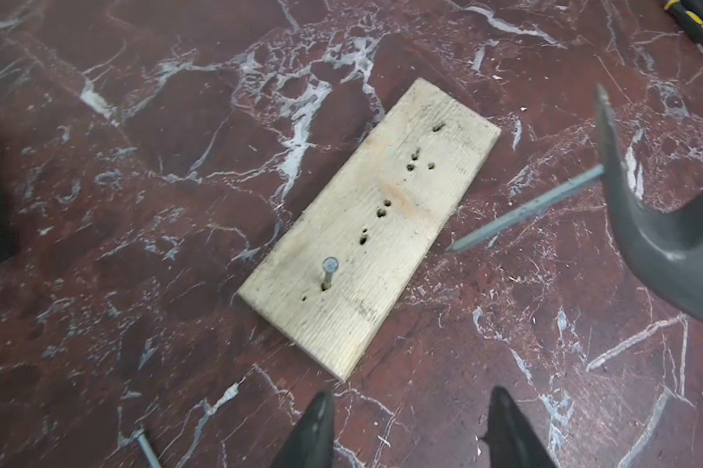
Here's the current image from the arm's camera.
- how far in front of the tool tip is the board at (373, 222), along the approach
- Still 16.2 centimeters.
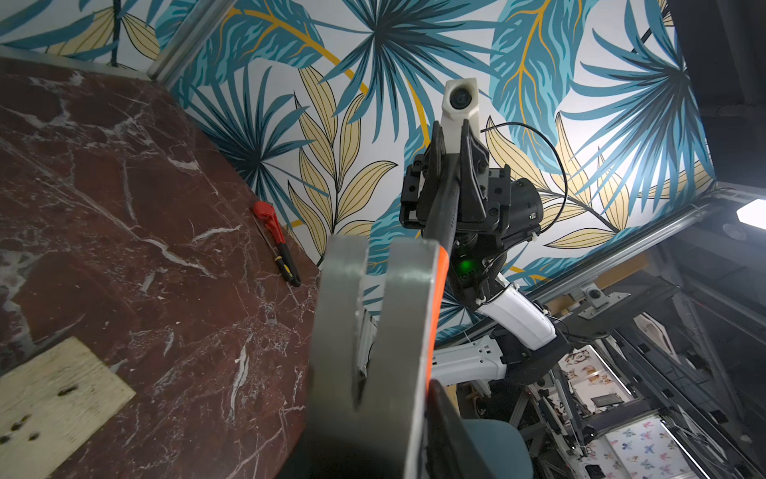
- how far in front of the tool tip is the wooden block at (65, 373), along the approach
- Still 10.2 centimeters.
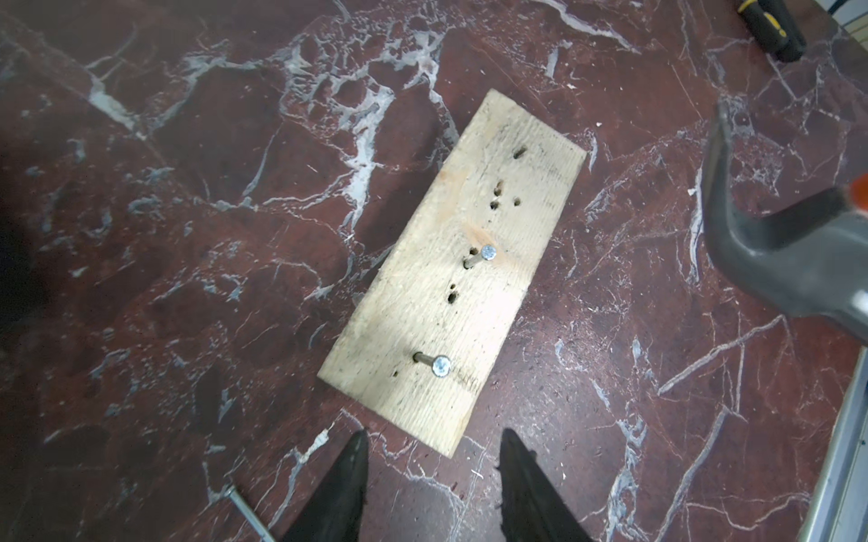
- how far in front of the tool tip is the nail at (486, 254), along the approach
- Still 9.0 centimeters.
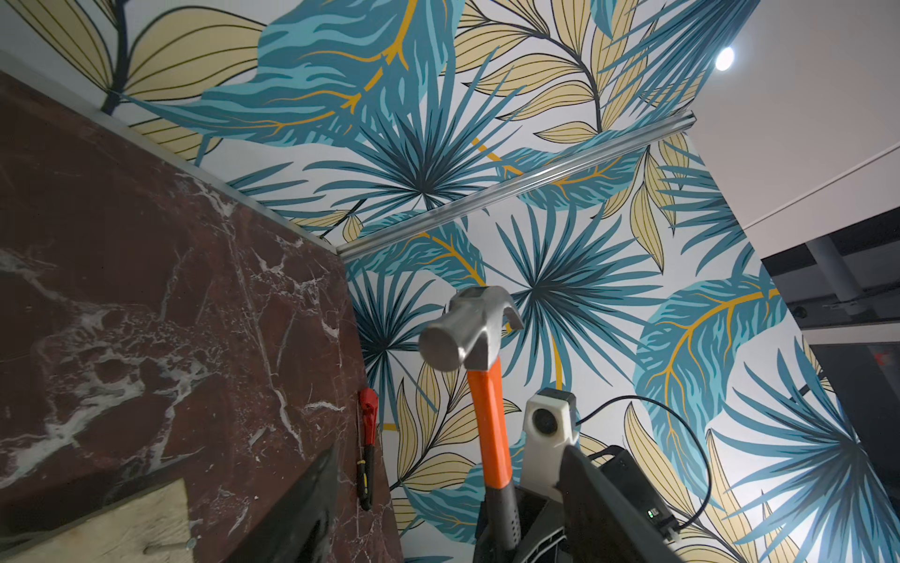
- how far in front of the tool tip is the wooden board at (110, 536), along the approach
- Still 6.1 centimeters.
